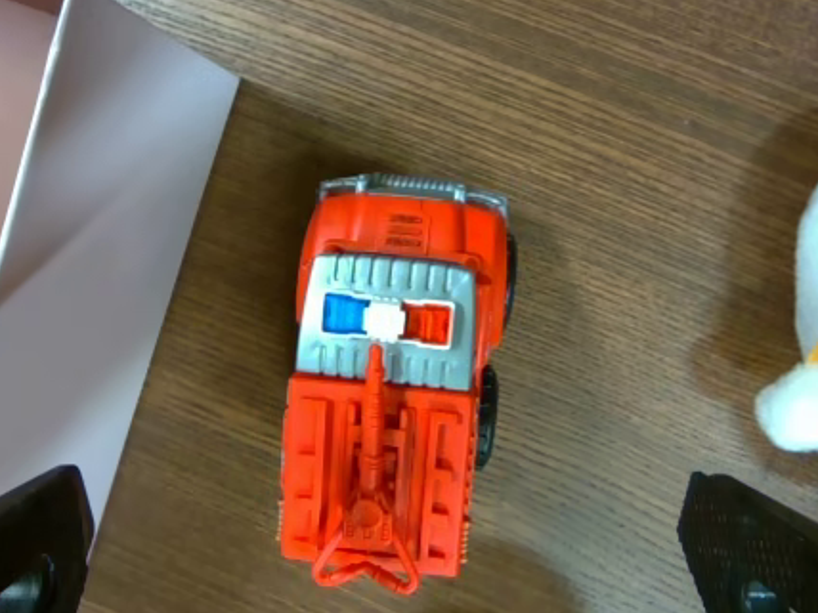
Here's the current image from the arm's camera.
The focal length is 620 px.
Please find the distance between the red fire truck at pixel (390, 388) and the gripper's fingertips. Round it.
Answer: approx. 0.05m
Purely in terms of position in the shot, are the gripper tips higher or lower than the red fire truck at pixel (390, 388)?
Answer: lower
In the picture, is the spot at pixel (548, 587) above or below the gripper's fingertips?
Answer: below
